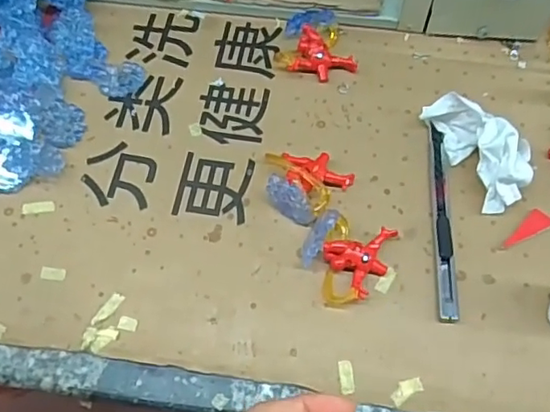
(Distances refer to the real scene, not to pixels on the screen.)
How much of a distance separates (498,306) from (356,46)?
21.9 cm

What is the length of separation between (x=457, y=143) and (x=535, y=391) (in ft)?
0.539

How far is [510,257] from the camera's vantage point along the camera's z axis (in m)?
0.366

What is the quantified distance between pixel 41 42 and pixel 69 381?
25.0 cm

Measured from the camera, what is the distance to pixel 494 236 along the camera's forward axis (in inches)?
14.64

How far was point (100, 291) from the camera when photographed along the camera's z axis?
36.1 centimetres

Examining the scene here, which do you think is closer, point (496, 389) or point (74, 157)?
point (496, 389)

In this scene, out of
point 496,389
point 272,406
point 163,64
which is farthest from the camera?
point 163,64

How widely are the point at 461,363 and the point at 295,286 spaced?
10.8 cm

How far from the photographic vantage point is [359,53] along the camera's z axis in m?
0.441

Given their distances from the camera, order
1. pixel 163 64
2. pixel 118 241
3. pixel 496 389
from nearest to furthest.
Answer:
pixel 496 389 < pixel 118 241 < pixel 163 64

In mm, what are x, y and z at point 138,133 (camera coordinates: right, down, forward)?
(-98, -52, 414)

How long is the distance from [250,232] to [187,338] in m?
0.078

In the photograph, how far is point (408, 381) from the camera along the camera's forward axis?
33.4 cm

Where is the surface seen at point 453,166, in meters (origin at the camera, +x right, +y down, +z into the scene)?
(0.122, -0.027, 0.395)

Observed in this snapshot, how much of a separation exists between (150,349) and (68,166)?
0.143 metres

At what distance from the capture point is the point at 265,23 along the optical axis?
0.456 m

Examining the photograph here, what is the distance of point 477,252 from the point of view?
14.47 inches

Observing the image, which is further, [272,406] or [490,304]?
[490,304]

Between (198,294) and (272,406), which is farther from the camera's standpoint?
(198,294)

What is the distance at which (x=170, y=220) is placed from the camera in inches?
15.04

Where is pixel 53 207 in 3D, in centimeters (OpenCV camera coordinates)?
(-14.9, 0.1, 38.7)

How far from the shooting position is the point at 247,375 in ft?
1.119
